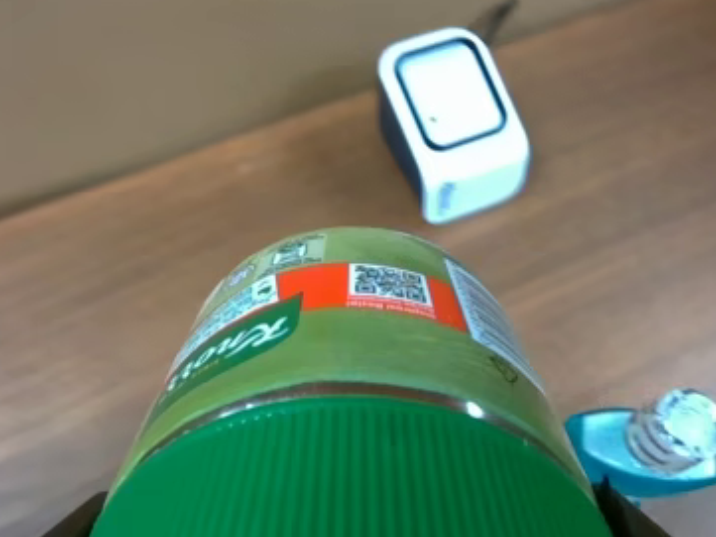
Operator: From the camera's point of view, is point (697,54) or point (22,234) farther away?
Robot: Point (697,54)
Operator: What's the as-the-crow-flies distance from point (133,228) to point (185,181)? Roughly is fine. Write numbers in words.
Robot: Sixty millimetres
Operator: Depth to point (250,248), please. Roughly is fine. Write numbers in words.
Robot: Five hundred thirteen millimetres
